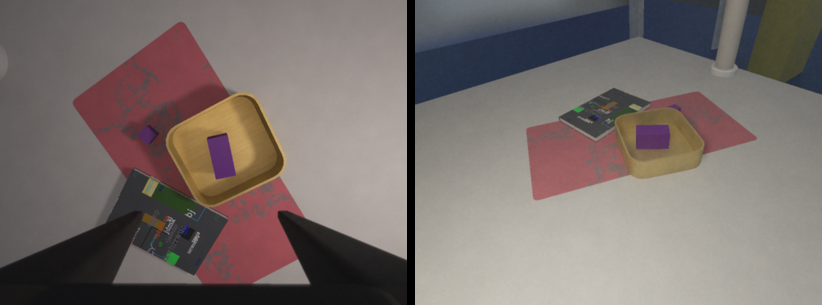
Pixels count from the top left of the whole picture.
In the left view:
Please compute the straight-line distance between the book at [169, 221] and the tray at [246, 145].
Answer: 217 mm
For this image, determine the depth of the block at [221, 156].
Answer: 399 mm
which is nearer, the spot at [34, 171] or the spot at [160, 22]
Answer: the spot at [160, 22]
